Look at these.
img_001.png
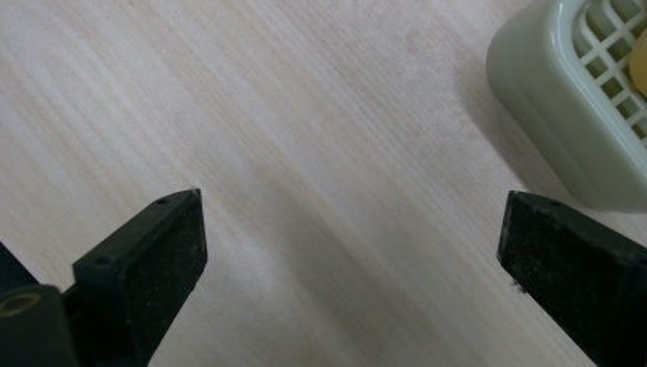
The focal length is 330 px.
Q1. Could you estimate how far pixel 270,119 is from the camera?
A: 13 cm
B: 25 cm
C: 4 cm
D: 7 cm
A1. A

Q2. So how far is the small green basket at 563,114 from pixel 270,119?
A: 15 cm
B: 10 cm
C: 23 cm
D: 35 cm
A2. B

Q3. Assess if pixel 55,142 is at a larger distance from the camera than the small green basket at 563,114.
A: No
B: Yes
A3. B

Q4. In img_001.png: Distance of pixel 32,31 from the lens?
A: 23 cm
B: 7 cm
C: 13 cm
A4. C

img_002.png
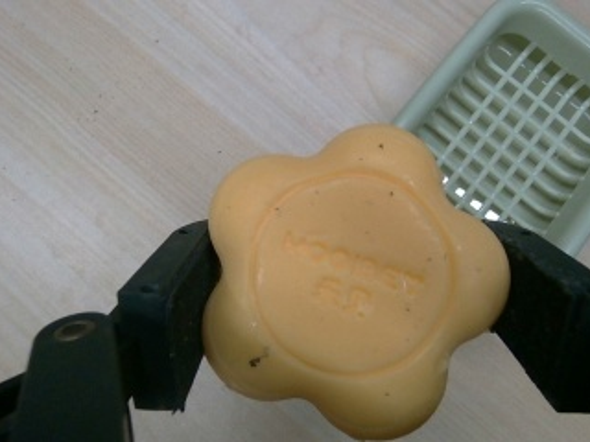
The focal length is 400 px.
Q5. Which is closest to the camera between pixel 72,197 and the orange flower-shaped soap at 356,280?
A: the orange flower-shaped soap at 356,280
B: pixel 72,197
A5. A

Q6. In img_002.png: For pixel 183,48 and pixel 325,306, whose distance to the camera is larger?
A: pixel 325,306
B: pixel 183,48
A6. B

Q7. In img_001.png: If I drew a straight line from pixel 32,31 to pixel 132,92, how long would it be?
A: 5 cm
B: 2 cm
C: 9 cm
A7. A

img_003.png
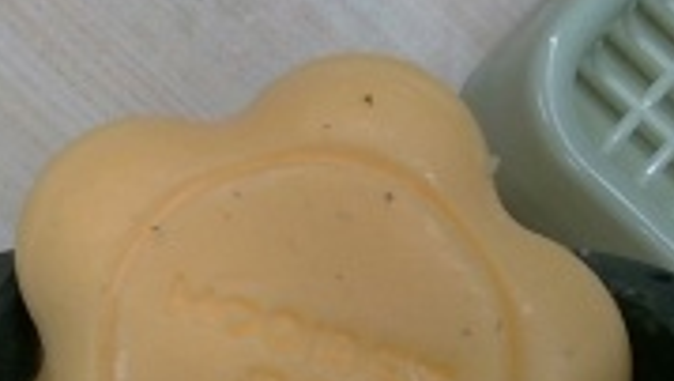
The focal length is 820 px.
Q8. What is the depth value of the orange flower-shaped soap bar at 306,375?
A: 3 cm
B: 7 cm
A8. B

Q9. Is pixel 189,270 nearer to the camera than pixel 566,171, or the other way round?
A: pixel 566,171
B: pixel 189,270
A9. B

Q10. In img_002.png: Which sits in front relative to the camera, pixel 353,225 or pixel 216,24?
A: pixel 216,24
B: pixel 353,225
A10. B

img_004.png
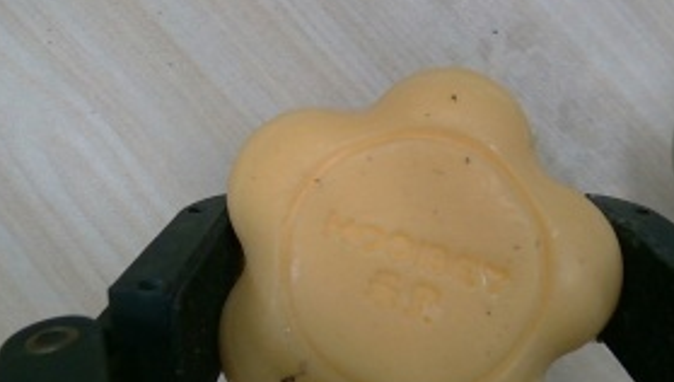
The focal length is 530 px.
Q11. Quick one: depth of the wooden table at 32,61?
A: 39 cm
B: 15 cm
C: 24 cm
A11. B

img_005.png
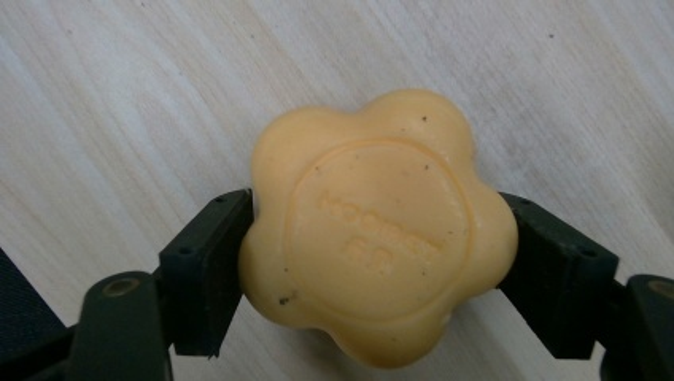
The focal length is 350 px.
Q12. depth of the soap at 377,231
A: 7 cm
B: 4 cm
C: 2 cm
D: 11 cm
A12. A

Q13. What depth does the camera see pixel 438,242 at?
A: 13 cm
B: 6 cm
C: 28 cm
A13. B

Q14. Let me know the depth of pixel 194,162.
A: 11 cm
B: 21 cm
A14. A

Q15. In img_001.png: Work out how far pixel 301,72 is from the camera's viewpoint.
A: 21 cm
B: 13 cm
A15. B

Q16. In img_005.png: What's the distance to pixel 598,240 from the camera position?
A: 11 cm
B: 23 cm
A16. A

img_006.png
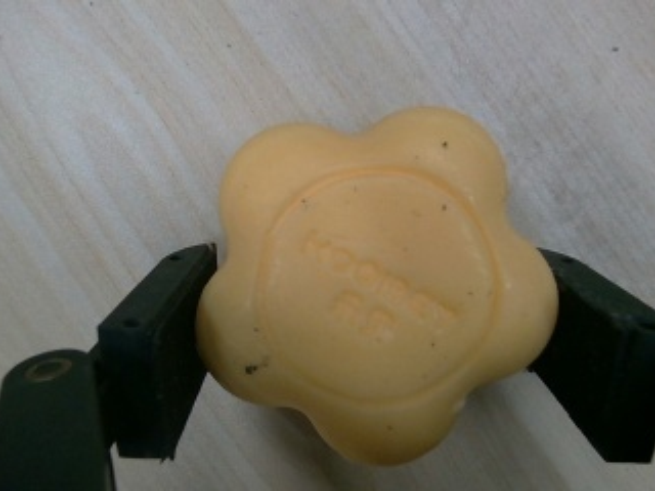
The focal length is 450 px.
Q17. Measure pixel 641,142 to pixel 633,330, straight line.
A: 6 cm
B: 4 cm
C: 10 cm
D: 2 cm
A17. A

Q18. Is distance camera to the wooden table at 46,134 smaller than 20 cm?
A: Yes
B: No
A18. A

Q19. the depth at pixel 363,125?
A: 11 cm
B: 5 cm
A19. A

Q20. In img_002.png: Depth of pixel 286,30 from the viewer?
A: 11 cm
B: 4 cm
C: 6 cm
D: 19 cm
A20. D

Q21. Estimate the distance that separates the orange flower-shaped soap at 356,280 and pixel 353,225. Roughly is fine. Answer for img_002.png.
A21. 1 cm

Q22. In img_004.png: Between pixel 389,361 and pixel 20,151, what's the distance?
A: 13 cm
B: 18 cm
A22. A

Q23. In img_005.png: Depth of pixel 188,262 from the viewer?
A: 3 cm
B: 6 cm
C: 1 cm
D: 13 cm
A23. B

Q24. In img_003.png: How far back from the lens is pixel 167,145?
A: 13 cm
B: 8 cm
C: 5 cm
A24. B

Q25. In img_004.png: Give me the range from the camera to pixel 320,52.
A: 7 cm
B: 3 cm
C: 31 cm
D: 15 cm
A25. D

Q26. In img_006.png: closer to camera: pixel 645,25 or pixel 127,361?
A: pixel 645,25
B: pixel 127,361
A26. B

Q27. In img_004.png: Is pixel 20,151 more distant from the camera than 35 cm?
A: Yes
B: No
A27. B

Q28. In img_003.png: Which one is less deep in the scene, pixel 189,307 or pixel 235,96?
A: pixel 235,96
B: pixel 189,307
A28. B

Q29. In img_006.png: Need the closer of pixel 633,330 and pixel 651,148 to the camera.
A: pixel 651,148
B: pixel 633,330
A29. B

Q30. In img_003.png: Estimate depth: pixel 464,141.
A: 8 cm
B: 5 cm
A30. A

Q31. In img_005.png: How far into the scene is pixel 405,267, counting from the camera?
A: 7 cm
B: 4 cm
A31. A

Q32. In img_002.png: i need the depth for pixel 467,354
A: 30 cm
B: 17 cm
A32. B

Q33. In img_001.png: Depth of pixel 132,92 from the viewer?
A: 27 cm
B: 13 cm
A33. B

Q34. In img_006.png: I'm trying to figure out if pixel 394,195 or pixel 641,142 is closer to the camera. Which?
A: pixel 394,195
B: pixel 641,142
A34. A

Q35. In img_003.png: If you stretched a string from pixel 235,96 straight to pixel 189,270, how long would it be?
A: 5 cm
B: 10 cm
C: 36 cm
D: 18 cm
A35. B

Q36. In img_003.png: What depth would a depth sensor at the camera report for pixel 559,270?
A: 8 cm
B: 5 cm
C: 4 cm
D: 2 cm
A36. A

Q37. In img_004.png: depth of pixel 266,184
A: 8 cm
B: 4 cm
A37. A

